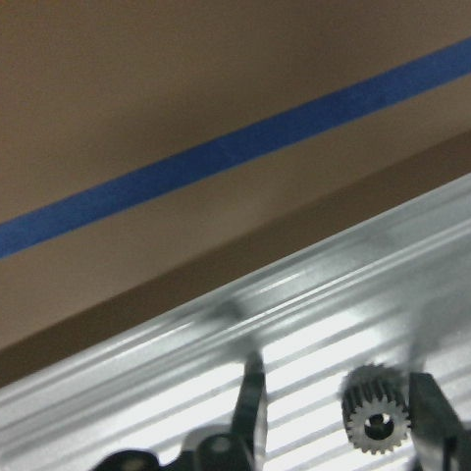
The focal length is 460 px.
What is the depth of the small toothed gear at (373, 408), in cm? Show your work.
Actual size ~ 2.8 cm
Edge pixels: (363, 366), (384, 453)
Apparent size = sqrt((384 - 363)**2 + (453 - 366)**2) = 89 px
Distance from the camera = focal length * actual size / apparent size = 460 * 2.8 / 89 = 14.5 cm
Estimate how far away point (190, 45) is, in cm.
13.5
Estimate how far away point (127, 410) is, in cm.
15.4
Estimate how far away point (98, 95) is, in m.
0.14
